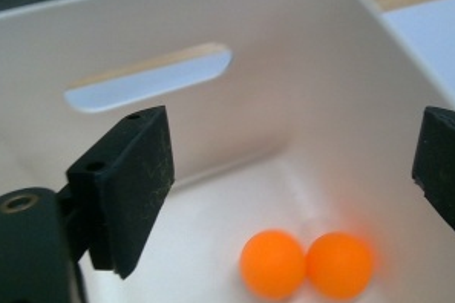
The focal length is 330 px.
Can the hand, opened 8 cm, get around the orange ball @ (271, 262)? (Y/N)
=> Y
Out of the white bin and the orange ball @ (271, 262), which is closer in?
=> orange ball
